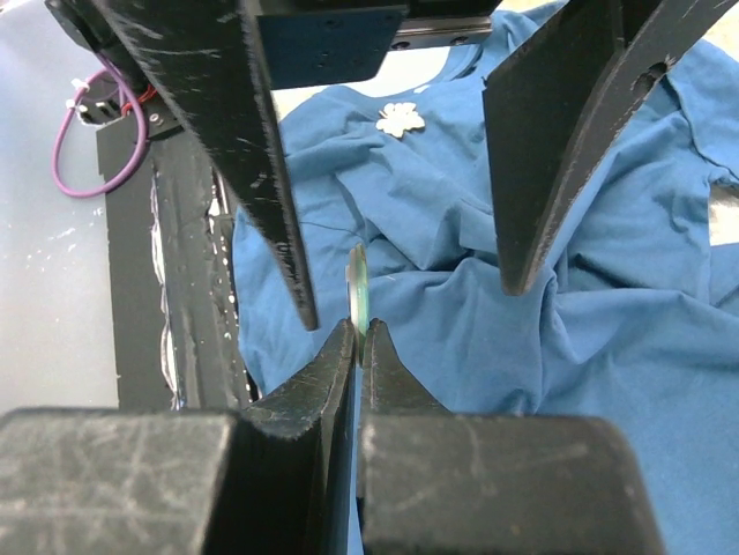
Q: What's the depth to the spot at pixel <152, 272>? Round it. Reply in plain English.
A: Close to 0.42 metres.
Q: Tell me how far into the scene the thin greenish disc at <358, 283> sits, measured from the camera. Round it. Reply in plain English.
A: 0.14 metres, roughly.
Q: How far off is the spot at pixel <398, 387> from whoever took this picture? Round it. Reply in plain English.
A: About 0.09 metres.
